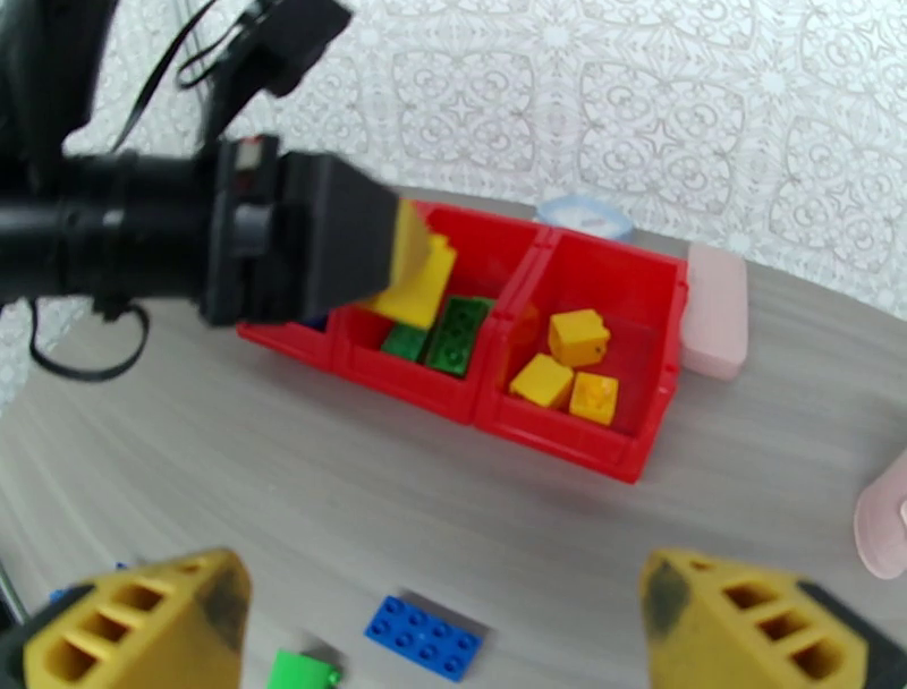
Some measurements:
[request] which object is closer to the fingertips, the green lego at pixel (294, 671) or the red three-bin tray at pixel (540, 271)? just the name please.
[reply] the green lego
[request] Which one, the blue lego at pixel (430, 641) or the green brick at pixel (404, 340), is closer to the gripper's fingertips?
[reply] the blue lego
